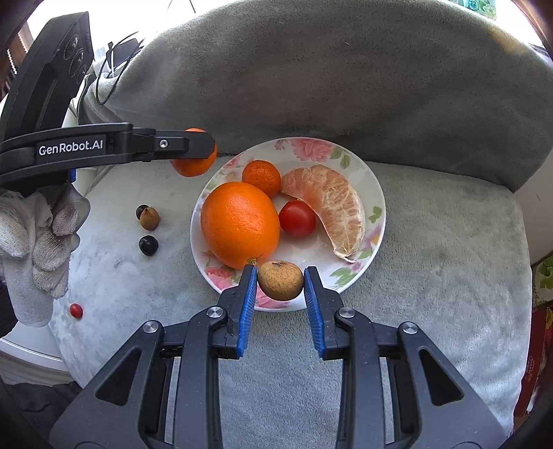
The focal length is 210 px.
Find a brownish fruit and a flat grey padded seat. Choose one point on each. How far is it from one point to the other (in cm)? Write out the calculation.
Brownish fruit: at (280, 279), depth ≈ 10.9 cm
Flat grey padded seat: at (442, 248), depth ≈ 15.3 cm
Difference across the image ≈ 15.2 cm
Depth difference = 15.3 − 10.9 = 4.4 cm
Total distance = √(difference across the image² + depth difference²) = √(15.2² + 4.4²) = 15.8 cm
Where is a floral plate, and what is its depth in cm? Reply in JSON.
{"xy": [375, 193], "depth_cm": 16.9}
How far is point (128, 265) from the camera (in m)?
0.232
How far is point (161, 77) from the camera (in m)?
0.172
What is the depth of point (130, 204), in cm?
29.4
